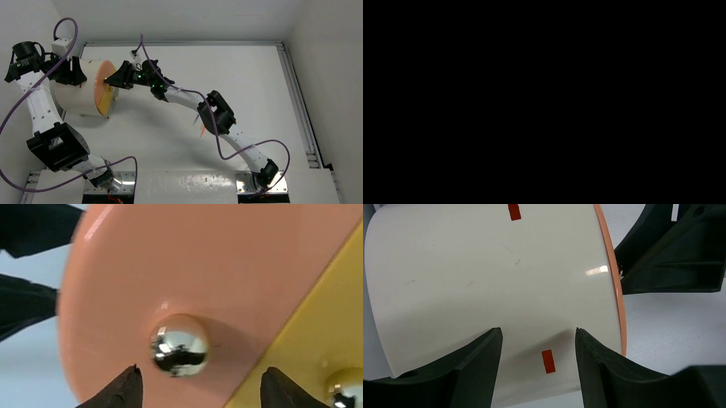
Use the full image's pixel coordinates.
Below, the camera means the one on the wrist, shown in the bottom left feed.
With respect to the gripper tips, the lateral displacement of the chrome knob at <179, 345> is 0.7 cm to the left.
